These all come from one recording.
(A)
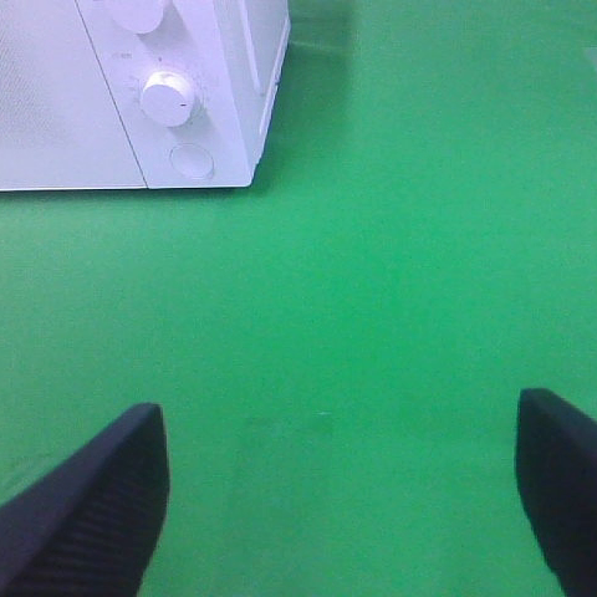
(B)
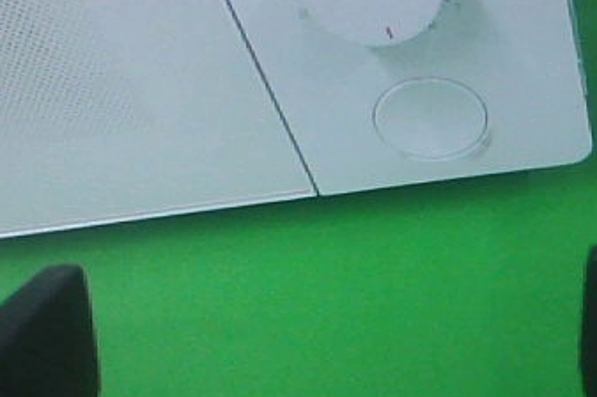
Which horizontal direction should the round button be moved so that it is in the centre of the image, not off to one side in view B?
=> left
